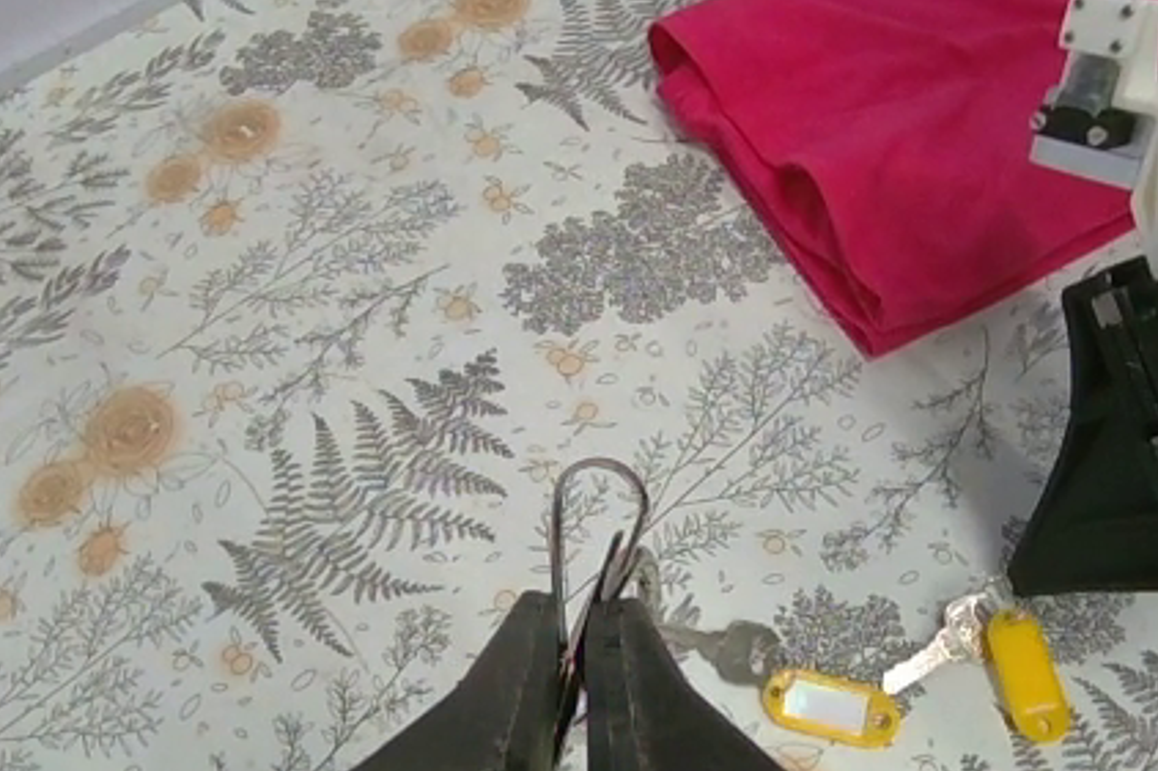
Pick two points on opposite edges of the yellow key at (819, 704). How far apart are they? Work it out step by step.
Actual size ≈ 5.0 cm
Opposite edges: (764, 692), (901, 723)
Apparent size = sqrt((901 - 764)^2 + (723 - 692)^2) = 140 px
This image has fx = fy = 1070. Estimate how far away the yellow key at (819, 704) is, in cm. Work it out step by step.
Distance from the camera = focal length * actual size / apparent size = 1070 * 5.0 / 140 = 38.2 cm
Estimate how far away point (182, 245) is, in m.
0.506
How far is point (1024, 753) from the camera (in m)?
0.376
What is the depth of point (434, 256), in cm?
49.0
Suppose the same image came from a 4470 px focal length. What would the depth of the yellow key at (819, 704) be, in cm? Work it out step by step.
Distance from the camera = focal length * actual size / apparent size = 4470 * 5.0 / 140 = 159.6 cm
